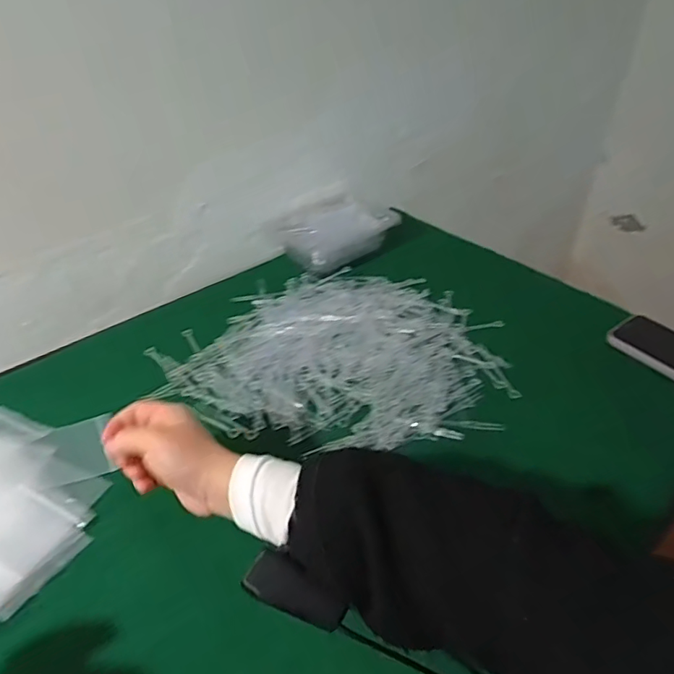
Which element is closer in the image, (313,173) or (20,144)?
(20,144)

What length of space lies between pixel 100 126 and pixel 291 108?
27.0cm

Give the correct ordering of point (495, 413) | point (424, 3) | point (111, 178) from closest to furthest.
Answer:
point (495, 413)
point (111, 178)
point (424, 3)

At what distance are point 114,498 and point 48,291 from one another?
11.96 inches

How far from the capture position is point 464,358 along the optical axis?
631 mm

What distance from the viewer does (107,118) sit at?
0.719 metres

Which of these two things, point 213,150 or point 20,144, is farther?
point 213,150

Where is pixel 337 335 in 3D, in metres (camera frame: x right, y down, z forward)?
(0.000, -0.002, 0.656)

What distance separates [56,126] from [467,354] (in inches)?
23.43

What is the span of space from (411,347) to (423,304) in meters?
0.082

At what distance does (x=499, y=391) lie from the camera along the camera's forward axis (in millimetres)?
589

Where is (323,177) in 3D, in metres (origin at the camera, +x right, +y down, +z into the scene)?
(-0.021, -0.255, 0.844)

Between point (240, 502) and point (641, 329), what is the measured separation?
53.9cm

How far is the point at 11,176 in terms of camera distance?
67.2cm

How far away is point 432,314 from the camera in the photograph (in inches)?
27.07

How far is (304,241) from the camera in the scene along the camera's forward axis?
2.438ft

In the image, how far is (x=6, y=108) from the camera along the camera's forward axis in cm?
65.2

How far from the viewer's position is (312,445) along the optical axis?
535 millimetres

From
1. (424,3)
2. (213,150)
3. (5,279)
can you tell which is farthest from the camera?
(424,3)

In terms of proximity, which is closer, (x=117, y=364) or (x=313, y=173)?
(x=117, y=364)

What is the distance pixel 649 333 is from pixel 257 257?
54.3 centimetres

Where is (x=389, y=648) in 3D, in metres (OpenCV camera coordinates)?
(0.035, 0.206, 0.349)

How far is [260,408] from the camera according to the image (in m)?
0.570
